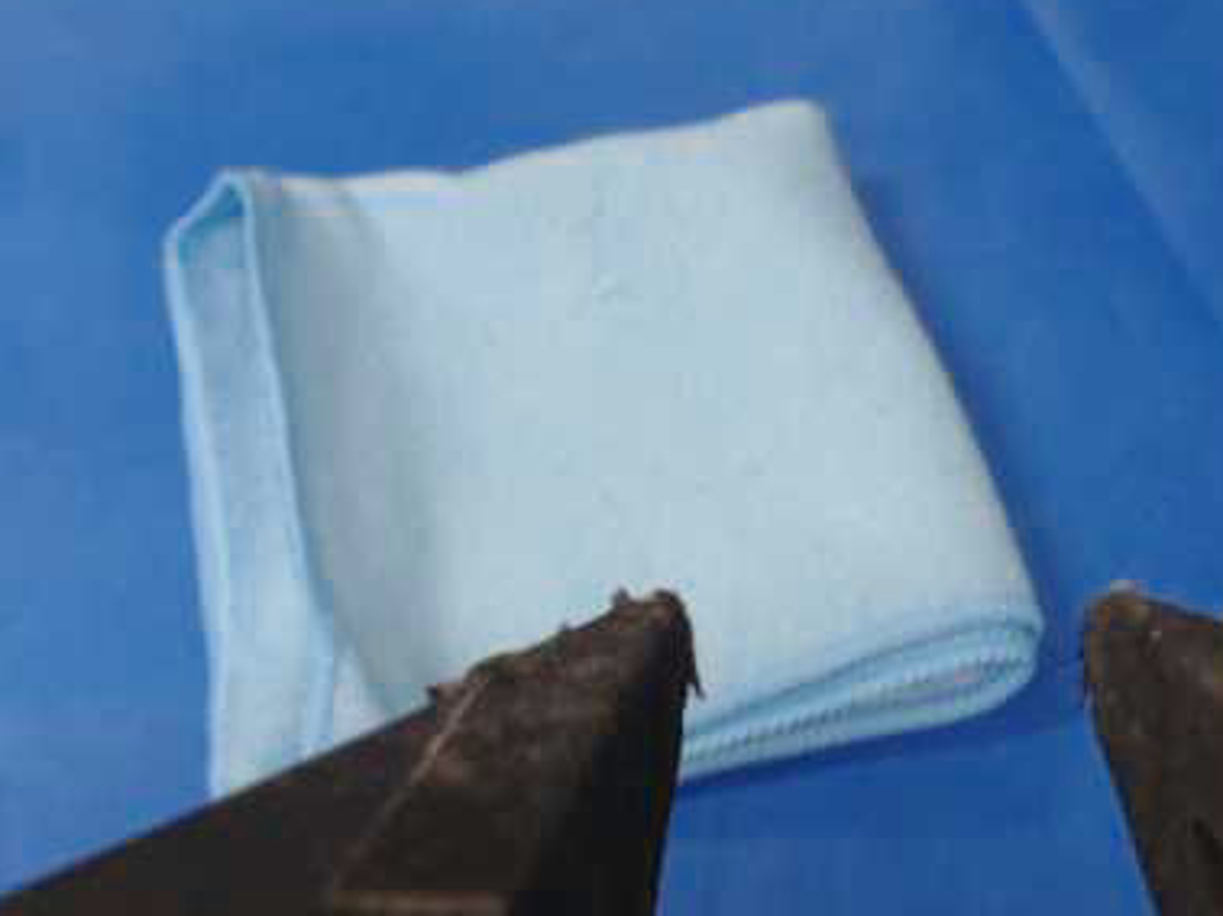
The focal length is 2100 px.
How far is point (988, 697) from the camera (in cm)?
36.5
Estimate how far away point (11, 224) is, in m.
0.461
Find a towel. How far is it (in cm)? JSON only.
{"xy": [499, 396], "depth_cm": 39.9}
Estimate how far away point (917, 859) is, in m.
0.352
